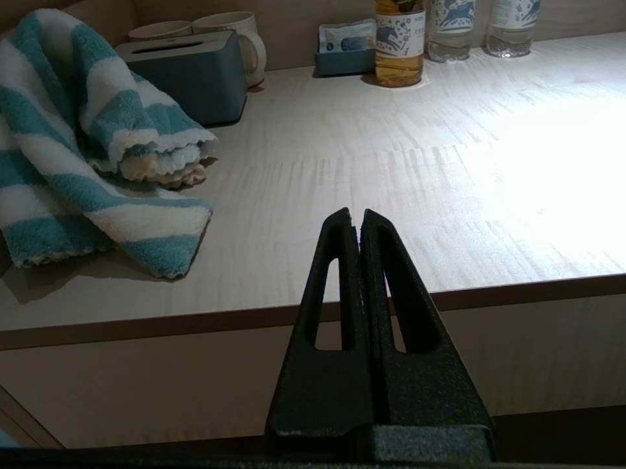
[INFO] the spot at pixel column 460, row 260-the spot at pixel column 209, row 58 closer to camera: The spot at pixel column 460, row 260.
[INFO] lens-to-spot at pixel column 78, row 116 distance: 0.36 m.
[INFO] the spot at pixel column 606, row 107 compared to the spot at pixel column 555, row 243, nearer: The spot at pixel column 555, row 243.
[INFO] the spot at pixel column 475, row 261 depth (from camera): 0.30 m.
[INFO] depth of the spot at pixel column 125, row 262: 0.34 m.
